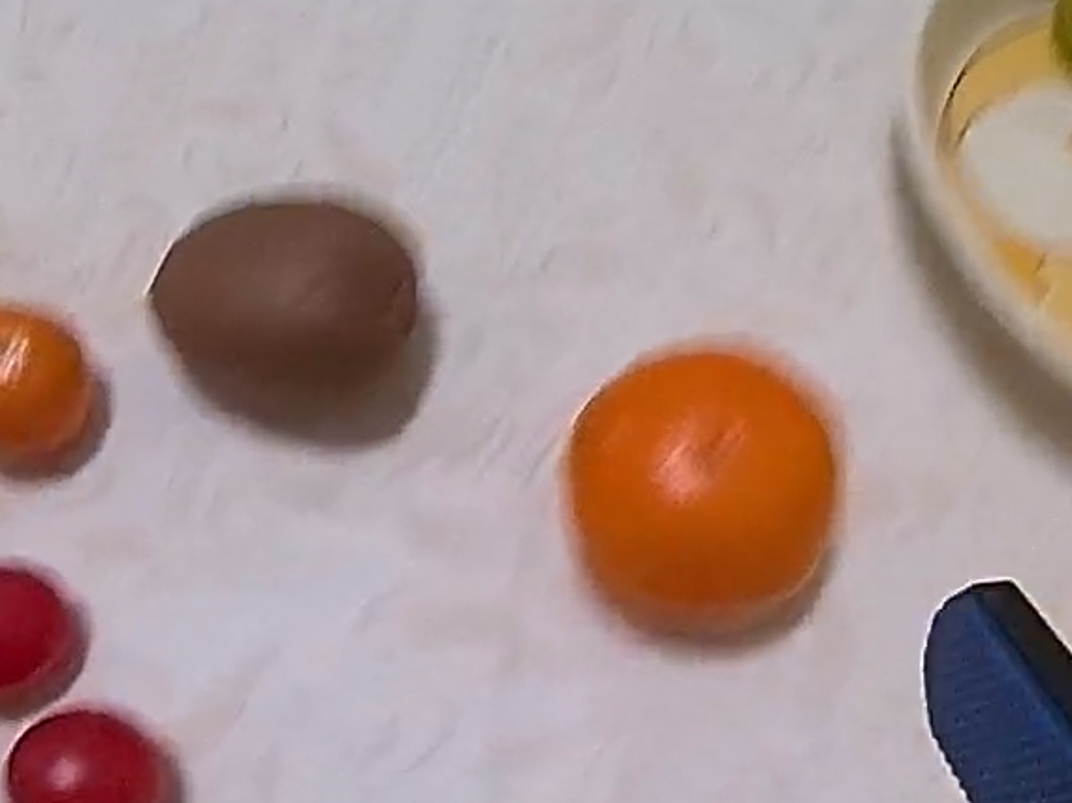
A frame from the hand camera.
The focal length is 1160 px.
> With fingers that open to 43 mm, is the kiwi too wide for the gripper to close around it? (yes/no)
Yes.
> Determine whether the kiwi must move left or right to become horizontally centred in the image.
right
